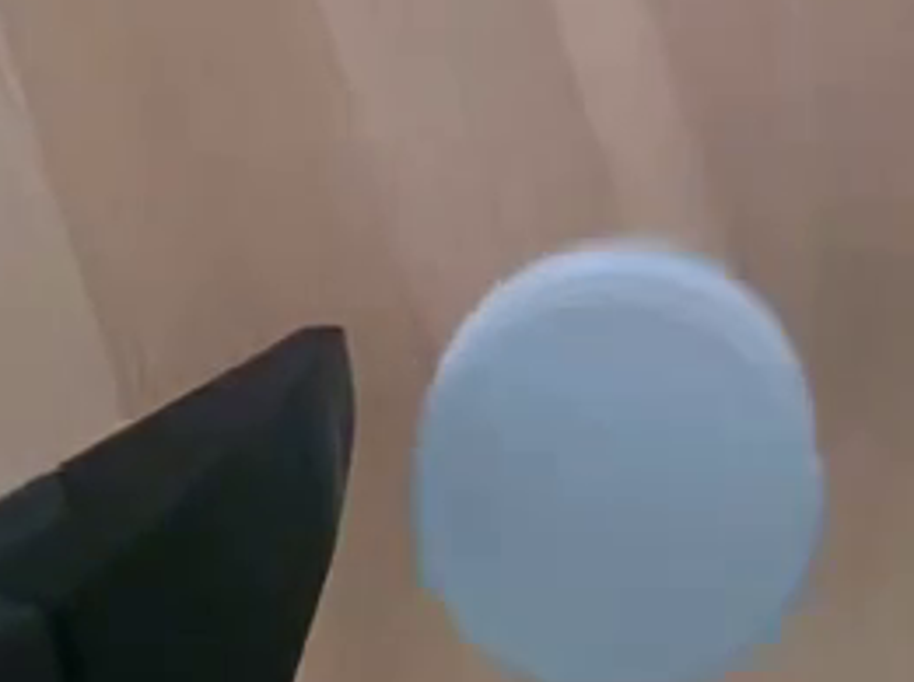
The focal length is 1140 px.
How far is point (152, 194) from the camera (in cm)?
16.8
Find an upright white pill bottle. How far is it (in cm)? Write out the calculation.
Position in the image: (614, 470)
Opposite edges: (411, 468), (824, 468)
Apparent span = 824 - 411 = 413 px
Actual span ≈ 3.5 cm
Depth = focal length · actual span / apparent span = 1140 · 3.5 / 413 = 9.7 cm
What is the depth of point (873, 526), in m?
0.159
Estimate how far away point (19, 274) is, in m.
0.170
